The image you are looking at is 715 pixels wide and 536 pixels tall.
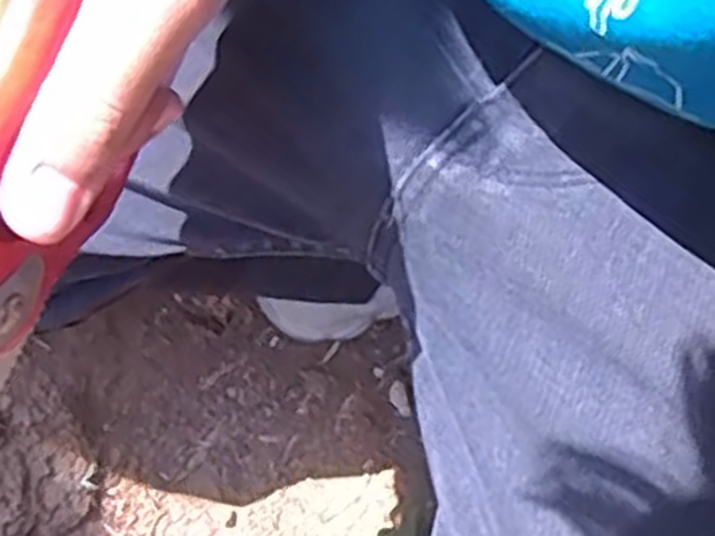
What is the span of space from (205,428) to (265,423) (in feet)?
0.136

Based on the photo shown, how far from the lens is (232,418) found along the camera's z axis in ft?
2.077

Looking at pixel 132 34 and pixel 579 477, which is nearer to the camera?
pixel 132 34

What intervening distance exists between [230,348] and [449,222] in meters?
0.362

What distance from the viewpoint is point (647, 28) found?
0.750 ft

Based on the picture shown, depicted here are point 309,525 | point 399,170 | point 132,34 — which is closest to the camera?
point 132,34

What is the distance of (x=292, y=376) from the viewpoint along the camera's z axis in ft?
2.157

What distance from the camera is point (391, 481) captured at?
0.618 meters

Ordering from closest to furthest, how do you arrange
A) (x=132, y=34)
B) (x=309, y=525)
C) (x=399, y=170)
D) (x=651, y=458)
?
(x=132, y=34) < (x=651, y=458) < (x=399, y=170) < (x=309, y=525)

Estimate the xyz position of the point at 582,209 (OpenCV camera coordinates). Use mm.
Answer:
(70, -19, 313)

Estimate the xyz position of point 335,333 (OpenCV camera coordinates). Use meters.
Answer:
(-0.016, 0.047, 0.677)

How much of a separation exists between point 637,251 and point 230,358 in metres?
0.395

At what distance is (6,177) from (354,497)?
0.448 metres

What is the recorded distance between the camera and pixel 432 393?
0.356 metres

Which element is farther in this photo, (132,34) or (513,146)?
(513,146)

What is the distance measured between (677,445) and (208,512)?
1.214 feet

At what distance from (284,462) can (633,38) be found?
44.5 centimetres

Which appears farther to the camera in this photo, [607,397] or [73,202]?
[607,397]

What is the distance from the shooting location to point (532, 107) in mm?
335

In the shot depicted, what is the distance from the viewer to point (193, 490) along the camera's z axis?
601 mm

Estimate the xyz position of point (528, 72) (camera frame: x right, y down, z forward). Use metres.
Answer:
(0.057, -0.066, 0.330)

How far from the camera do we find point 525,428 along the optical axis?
0.313 meters

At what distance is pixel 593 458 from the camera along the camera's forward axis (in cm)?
30.1
